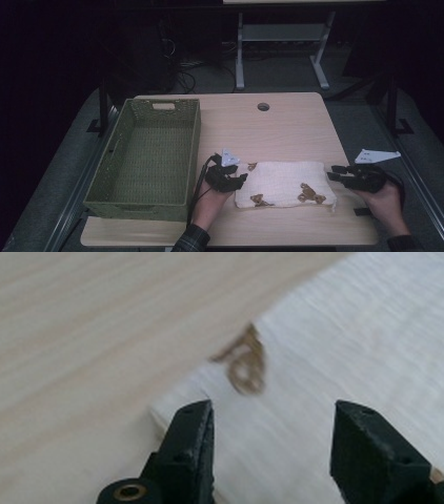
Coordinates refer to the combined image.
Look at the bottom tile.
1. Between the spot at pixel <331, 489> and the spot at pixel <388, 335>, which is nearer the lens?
The spot at pixel <331, 489>.
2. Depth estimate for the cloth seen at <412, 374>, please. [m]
0.189 metres.
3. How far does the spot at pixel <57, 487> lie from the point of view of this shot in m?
0.153 metres.
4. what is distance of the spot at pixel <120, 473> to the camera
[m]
0.157 metres.
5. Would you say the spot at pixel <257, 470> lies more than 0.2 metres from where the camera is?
No.
